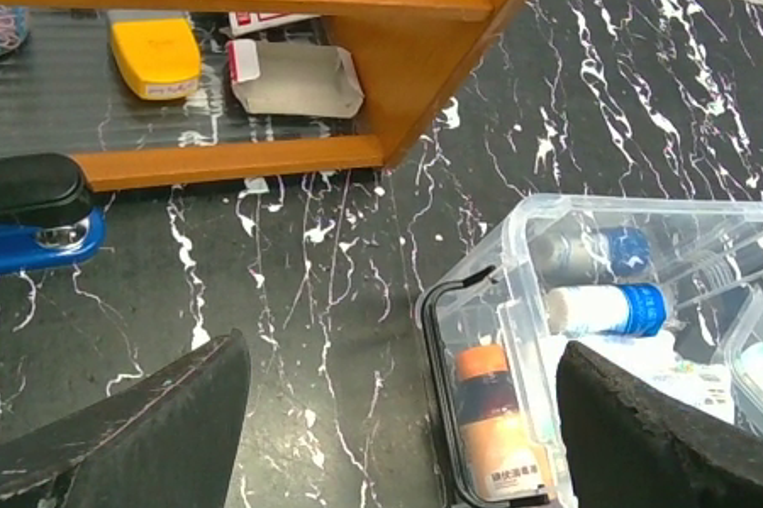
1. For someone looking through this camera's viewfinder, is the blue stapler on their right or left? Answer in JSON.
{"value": "left"}
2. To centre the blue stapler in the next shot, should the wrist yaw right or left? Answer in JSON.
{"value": "left"}
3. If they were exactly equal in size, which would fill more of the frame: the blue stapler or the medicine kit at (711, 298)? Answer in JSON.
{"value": "the blue stapler"}
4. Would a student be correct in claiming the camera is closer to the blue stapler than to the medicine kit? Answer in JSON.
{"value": "yes"}
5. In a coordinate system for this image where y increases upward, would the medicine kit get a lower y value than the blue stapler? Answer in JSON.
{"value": "yes"}
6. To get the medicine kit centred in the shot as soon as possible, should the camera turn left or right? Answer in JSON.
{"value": "right"}
